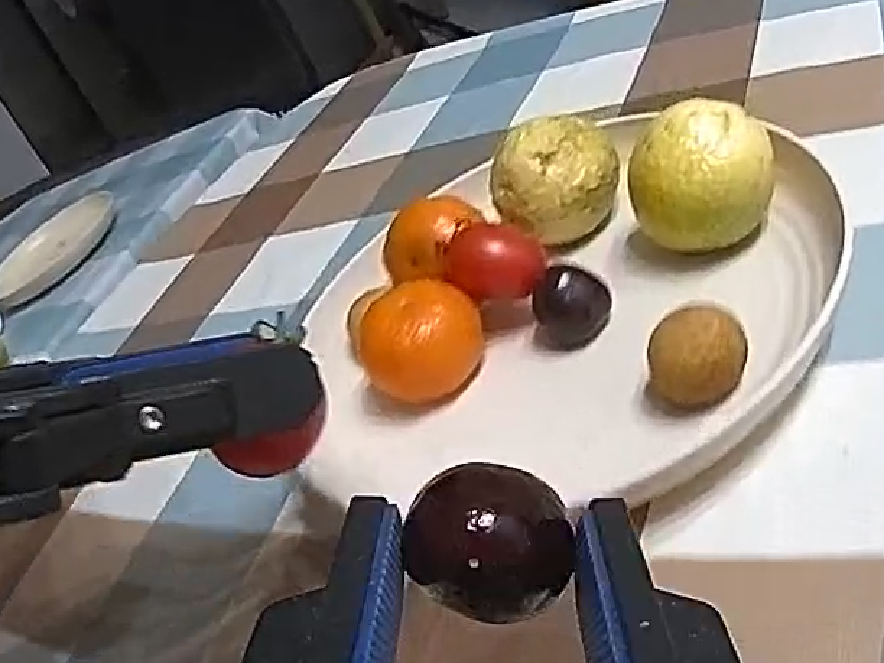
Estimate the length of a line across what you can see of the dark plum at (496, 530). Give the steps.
Real span ≈ 2.3 cm
Edge pixels: (456, 612), (526, 472)
Apparent span = √((526 − 456)² + (612 − 472)²) = 157 px
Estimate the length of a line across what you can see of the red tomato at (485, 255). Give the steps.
Real span ≈ 3.2 cm
Edge pixels: (452, 237), (535, 284)
Apparent span = √((535 − 452)² + (284 − 237)²) = 95 px
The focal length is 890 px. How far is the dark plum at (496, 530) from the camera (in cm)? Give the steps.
Distance from the camera = focal length × real span / apparent span = 890 × 2.3 / 157 = 13.0 cm
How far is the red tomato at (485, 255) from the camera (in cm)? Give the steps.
Distance from the camera = focal length × real span / apparent span = 890 × 3.2 / 95 = 30.0 cm
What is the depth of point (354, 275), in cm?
34.8
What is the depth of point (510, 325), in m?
0.31
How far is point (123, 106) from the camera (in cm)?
256.6
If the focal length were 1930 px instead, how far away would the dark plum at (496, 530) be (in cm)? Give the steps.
Distance from the camera = focal length × real span / apparent span = 1930 × 2.3 / 157 = 28.3 cm
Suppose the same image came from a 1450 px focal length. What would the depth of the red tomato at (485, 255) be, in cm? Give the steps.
Distance from the camera = focal length × real span / apparent span = 1450 × 3.2 / 95 = 48.8 cm
